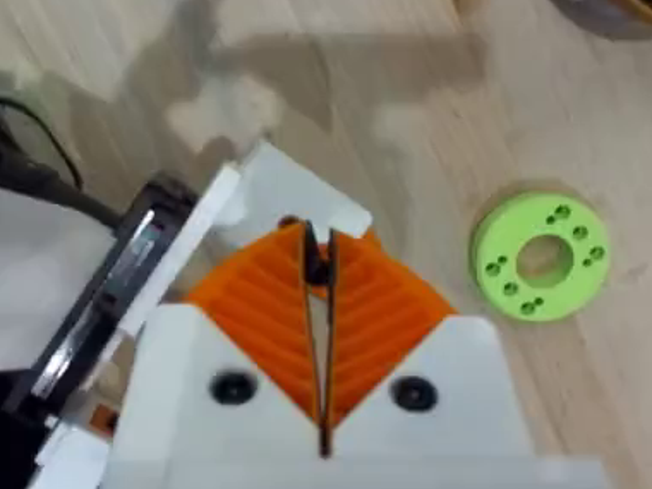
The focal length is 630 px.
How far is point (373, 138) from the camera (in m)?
0.407
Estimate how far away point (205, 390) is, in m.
0.116
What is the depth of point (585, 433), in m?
0.465
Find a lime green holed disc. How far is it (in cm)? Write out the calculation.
Pixel: (532, 292)
Edges: (481, 286), (603, 225)
Size in pixels = √((603 - 481)² + (286 - 225)²) = 136 px
True size ≈ 8.6 cm
Distance = focal length × true size / size in pixels = 630 × 8.6 / 136 = 39.8 cm
